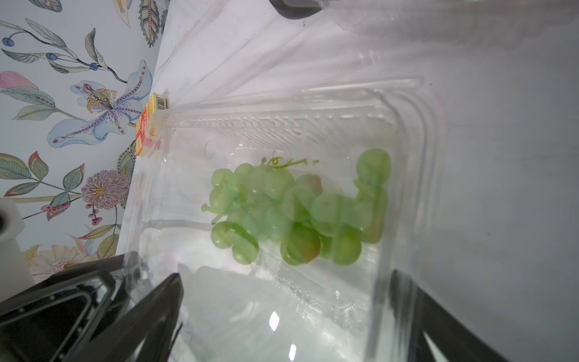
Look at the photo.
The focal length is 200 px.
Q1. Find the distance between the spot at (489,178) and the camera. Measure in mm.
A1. 89 millimeters

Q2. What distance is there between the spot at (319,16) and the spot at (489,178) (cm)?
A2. 15.0 centimeters

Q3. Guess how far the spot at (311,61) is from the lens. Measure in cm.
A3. 15.9 centimeters

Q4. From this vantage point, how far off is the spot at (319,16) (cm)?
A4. 15.9 centimeters

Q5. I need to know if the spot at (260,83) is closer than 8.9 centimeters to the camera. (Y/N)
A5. N

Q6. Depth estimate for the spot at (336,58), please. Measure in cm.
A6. 14.4 centimeters

